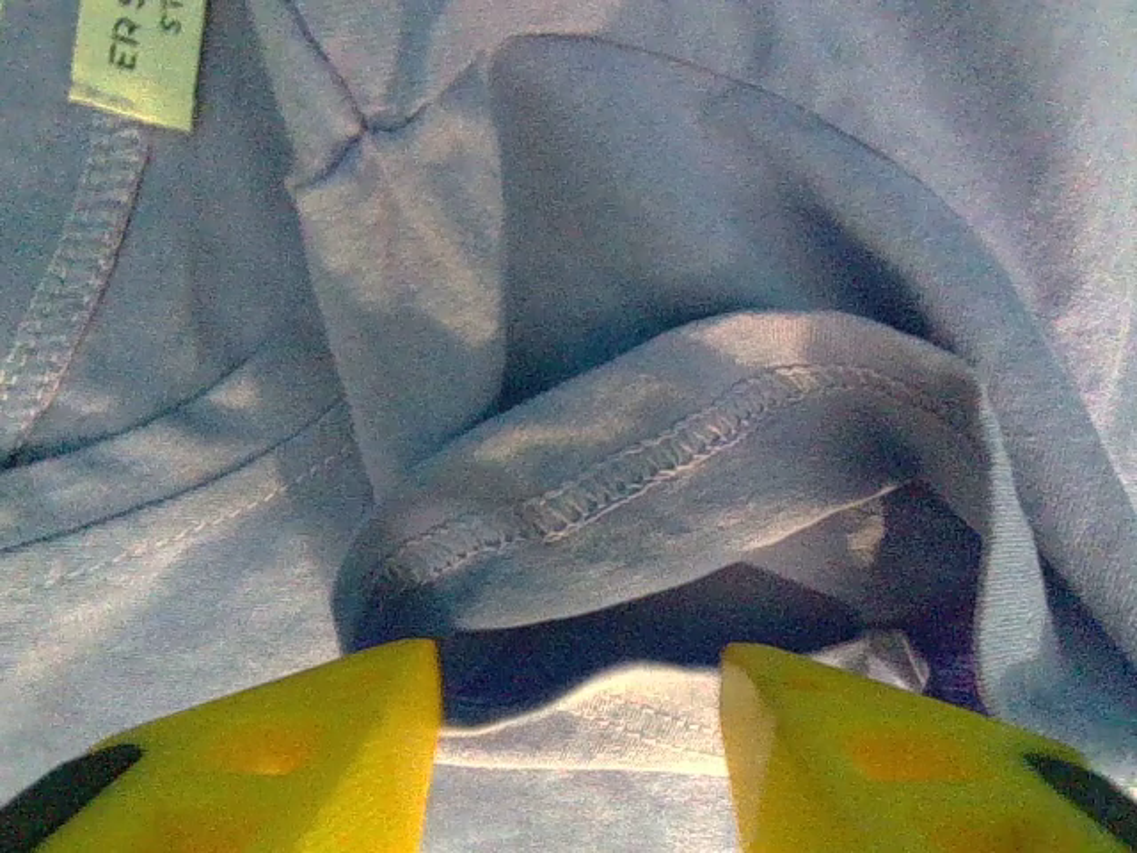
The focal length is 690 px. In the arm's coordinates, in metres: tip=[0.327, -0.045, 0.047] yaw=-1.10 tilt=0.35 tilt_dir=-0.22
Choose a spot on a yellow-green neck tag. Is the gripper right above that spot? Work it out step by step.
Yellow-green neck tag: pixel (139, 54)
Going straight down, the gripper lands at: (560, 637)
Offset right in the image ~ -0.057 m
Offset up in the image ~ 0.085 m
Image right, in the arm's axes = (cos(yaw), sin(yaw)) = (cos(-1.10), sin(-1.10)) = (0.454, -0.891)
Image up, in the arm's axes = (-sin(yaw), cos(yaw)) = (0.891, 0.454)
Move = offset right * image right + offset up * image up = -0.057 * (0.454, -0.891) + 0.085 * (0.891, 0.454) = (0.050, 0.089) m
New position = tip + move = (0.327, -0.045) + (0.050, 0.089) = (0.377, 0.044) m
Distance to move = sqrt(0.050**2 + 0.089**2) = 0.102 m
Lined up (within 0.02 m)? 0.102 >= 0.02, so no
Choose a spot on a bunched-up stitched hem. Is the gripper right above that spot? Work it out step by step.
Bunched-up stitched hem: pixel (658, 454)
Going straight down, the gripper lands at: (560, 637)
Offset right in the image ~ 0.013 m
Offset up in the image ~ 0.029 m
Image right, in the arm's axes = (cos(yaw), sin(yaw)) = (cos(-1.10), sin(-1.10)) = (0.454, -0.891)
Image up, in the arm's axes = (-sin(yaw), cos(yaw)) = (0.891, 0.454)
Move = offset right * image right + offset up * image up = 0.013 * (0.454, -0.891) + 0.029 * (0.891, 0.454) = (0.032, 0.002) m
New position = tip + move = (0.327, -0.045) + (0.032, 0.002) = (0.359, -0.043) m
Distance to move = sqrt(0.032**2 + 0.002**2) = 0.032 m
Lined up (within 0.02 m)? 0.032 >= 0.02, so no
